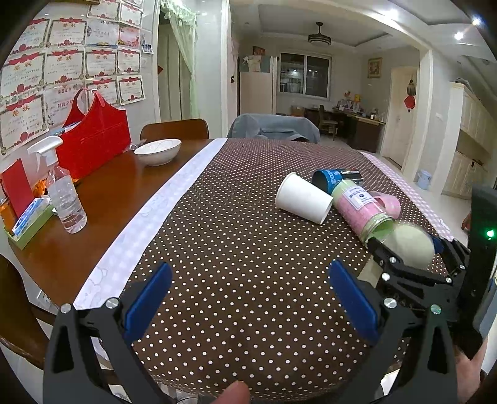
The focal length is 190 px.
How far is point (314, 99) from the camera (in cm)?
423.8
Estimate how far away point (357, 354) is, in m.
0.13
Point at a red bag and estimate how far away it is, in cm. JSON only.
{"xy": [101, 136], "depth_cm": 57.9}
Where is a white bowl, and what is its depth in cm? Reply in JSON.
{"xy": [159, 157], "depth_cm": 53.5}
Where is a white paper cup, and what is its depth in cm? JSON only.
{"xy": [297, 197], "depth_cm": 31.0}
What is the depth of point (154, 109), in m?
1.27
